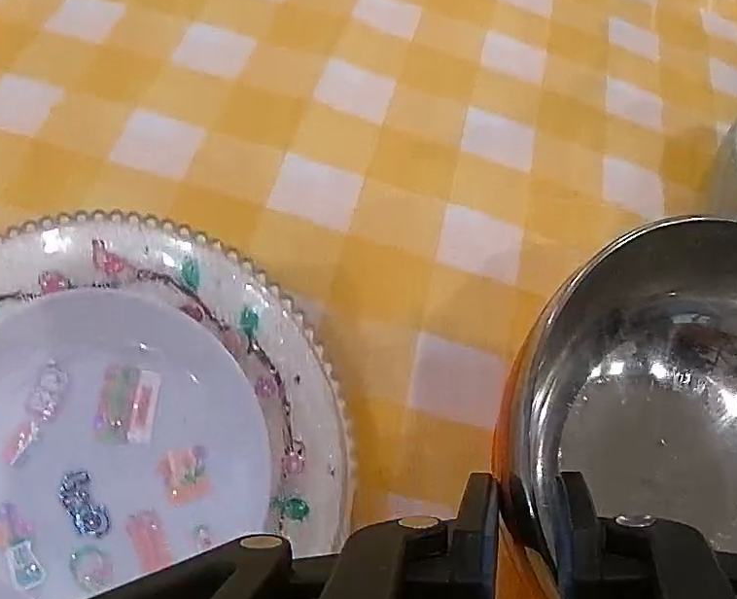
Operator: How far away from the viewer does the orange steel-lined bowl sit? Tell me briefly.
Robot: I'd estimate 17.8 centimeters.
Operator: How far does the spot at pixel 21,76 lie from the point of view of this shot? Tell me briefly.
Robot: Close to 24.9 centimeters.
